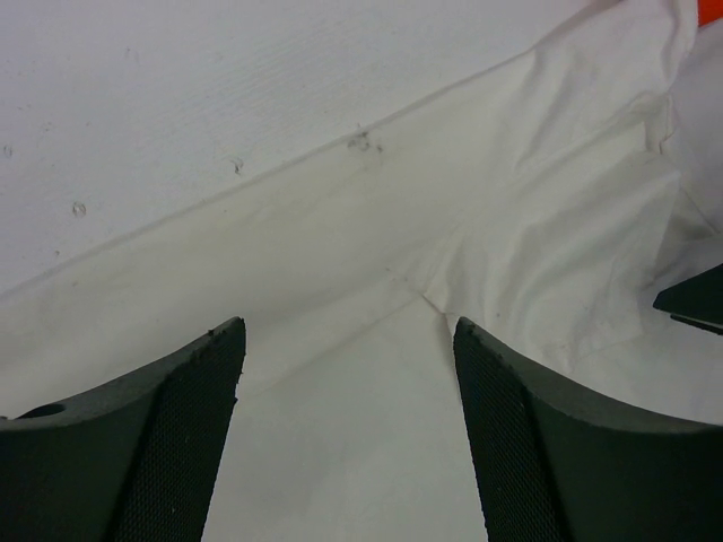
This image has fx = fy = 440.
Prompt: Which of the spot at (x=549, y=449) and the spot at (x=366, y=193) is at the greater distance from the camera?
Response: spot at (x=366, y=193)

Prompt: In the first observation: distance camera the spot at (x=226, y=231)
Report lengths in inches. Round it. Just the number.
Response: 10

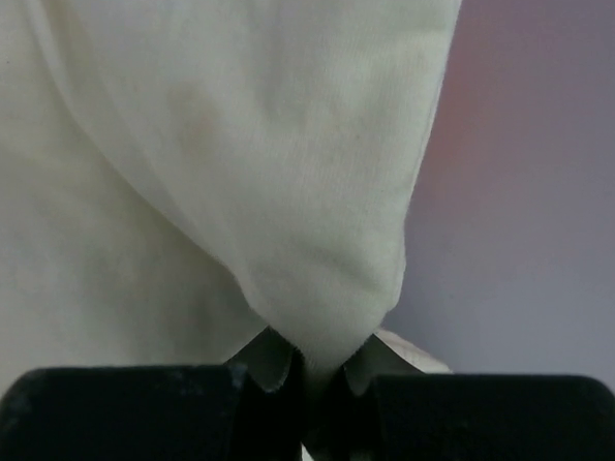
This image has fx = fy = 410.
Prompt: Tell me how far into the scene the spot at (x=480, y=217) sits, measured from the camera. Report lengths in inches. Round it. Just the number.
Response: 9

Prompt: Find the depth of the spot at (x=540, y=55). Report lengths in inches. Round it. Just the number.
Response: 6

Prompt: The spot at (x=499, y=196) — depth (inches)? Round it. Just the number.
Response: 8

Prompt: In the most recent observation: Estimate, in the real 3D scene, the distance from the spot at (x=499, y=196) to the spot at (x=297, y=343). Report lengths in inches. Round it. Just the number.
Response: 7

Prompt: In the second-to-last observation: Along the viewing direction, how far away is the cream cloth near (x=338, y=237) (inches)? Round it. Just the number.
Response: 11

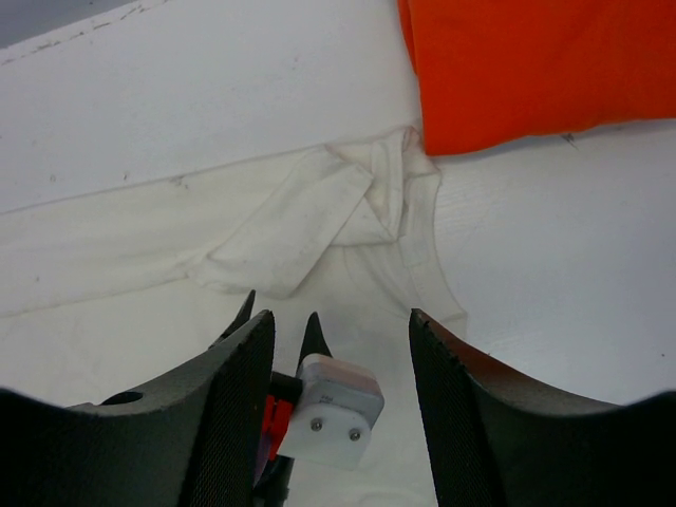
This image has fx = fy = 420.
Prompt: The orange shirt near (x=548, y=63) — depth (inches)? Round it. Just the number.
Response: 13

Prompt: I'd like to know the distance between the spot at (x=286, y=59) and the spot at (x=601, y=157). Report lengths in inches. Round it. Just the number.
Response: 13

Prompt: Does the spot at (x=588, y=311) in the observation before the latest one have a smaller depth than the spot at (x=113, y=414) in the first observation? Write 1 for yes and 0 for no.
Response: 0

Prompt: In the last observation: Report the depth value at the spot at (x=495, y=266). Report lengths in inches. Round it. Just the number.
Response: 16

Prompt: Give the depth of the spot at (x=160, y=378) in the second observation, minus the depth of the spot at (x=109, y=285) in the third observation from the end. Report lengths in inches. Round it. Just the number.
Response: -8

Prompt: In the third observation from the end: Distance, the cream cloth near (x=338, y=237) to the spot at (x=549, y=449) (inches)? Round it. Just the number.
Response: 8

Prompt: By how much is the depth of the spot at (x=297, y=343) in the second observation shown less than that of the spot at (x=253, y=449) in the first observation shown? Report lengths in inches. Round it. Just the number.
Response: 7

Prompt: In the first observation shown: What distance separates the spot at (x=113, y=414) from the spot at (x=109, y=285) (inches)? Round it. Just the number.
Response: 8

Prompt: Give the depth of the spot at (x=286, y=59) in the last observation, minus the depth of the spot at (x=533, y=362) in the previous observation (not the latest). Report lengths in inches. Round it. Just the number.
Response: 6

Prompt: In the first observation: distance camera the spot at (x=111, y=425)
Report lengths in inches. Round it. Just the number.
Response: 3

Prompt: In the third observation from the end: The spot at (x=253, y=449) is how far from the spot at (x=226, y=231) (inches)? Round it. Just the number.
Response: 5

